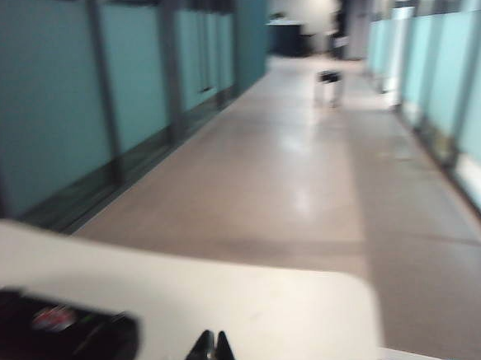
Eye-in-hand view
Lining my fingers up with the remote control @ (54, 334) takes a sideways move of 21.8 cm to the left.
From the lens, the remote control @ (54, 334) is about 43.4 cm away.
